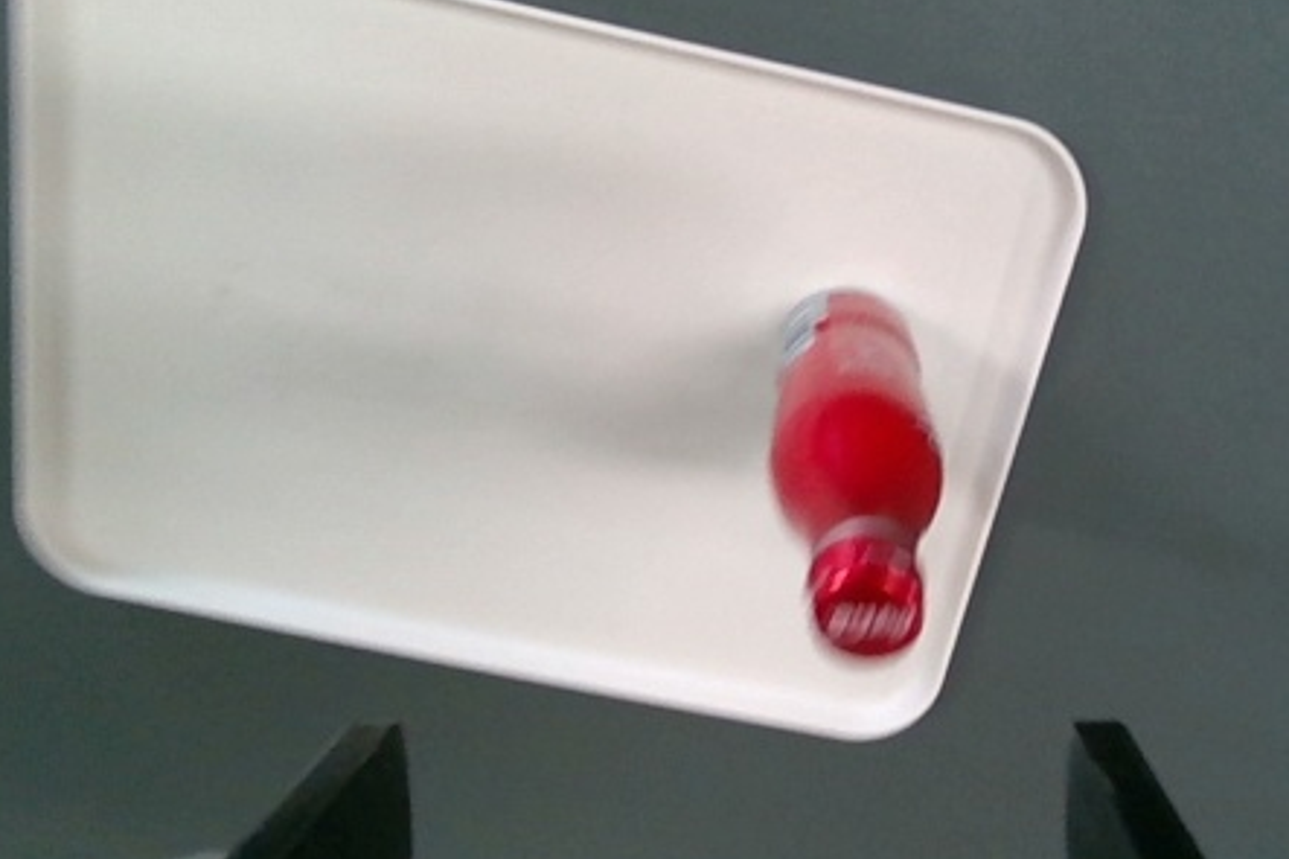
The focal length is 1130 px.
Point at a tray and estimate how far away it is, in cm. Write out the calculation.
Location: (376, 324)
Edge pixels: (12, 232), (1010, 461)
Size in the image = √((1010 − 12)² + (461 − 232)²) = 1024 px
True size ≈ 39.0 cm
Depth = focal length × true size / size in the image = 1130 × 39.0 / 1024 = 43.0 cm
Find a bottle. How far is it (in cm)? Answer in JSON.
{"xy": [853, 458], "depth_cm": 29.6}
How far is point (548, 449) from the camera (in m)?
0.447
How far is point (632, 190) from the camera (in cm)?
41.3
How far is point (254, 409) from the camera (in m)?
0.440
